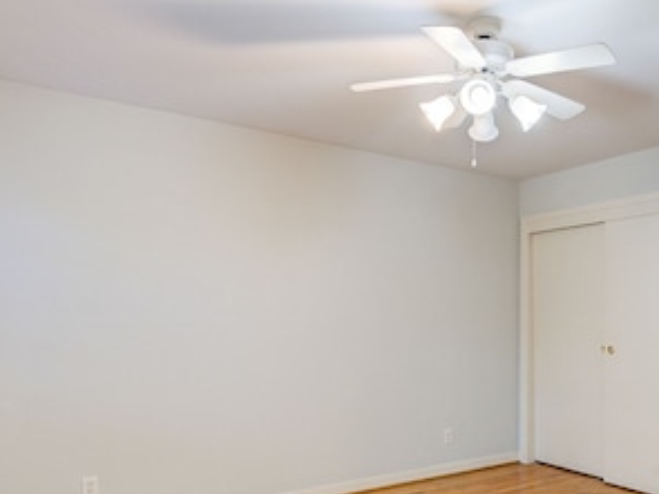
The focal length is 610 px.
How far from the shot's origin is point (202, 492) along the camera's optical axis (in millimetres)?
3716

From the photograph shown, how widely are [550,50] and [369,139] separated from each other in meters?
1.66

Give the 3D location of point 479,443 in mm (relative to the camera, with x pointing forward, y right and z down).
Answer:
(4692, 1238, 1623)

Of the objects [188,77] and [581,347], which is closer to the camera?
[188,77]

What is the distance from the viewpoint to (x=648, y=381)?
3.83m

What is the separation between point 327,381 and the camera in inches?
164

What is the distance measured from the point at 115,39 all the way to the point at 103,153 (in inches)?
35.7

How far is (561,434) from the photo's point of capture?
456 cm

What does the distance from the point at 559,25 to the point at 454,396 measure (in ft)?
9.89

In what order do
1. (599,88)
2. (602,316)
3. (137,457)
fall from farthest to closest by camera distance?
(602,316) → (137,457) → (599,88)

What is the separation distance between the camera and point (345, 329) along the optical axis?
4267mm

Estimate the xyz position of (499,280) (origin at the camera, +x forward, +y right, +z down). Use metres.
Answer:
(4.94, 1.45, 0.29)

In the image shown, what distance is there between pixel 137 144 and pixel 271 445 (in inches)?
77.8

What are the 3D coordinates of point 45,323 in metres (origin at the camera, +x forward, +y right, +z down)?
(3.50, -1.44, 0.43)

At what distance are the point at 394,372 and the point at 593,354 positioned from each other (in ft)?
5.10

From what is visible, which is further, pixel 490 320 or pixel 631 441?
pixel 490 320

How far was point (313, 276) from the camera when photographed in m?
4.20

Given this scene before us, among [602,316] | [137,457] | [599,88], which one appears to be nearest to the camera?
[599,88]

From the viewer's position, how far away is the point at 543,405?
15.6ft

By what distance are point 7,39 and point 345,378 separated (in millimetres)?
2589

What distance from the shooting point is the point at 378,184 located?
14.8 ft

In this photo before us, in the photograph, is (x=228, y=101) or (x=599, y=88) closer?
(x=599, y=88)

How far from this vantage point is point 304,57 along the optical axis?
2.96 metres
